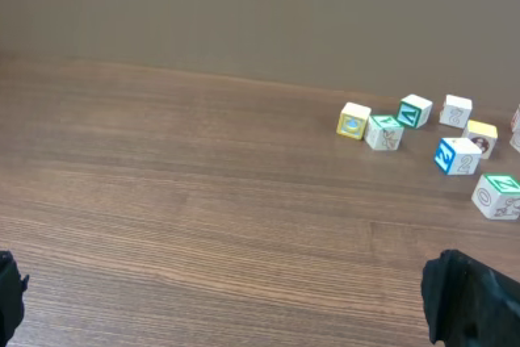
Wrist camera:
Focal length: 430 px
The distance from the fingertips to the pale cube near (x=500, y=195) is 38.1 cm.
